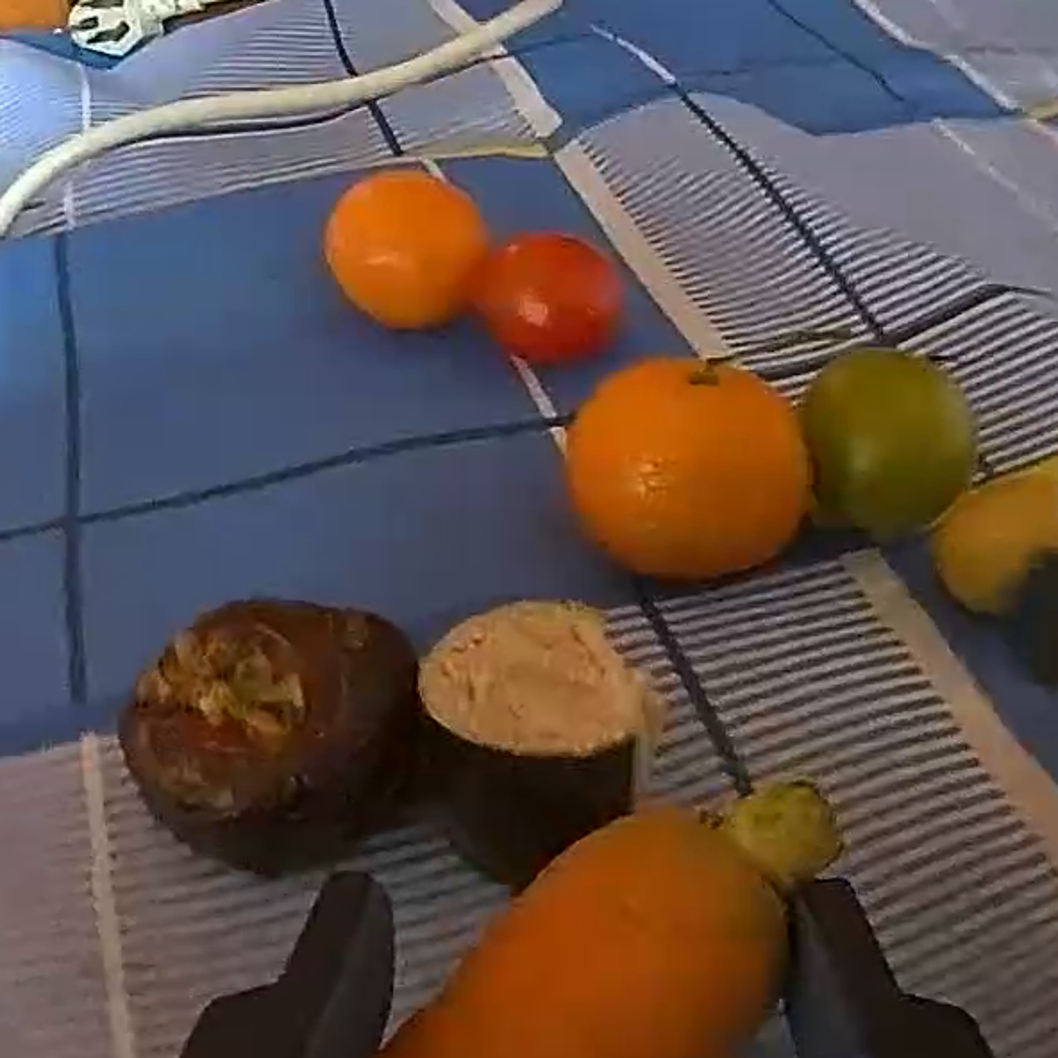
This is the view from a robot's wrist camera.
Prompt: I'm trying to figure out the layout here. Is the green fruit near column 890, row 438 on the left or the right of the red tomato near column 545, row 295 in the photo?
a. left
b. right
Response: b

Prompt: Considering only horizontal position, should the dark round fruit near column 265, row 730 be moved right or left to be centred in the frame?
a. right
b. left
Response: a

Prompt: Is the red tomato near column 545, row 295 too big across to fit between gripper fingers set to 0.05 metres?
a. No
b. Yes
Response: a

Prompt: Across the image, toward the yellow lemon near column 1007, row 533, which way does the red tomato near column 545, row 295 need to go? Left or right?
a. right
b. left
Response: a

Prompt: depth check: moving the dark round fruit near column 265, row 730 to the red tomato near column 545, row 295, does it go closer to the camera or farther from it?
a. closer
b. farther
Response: b

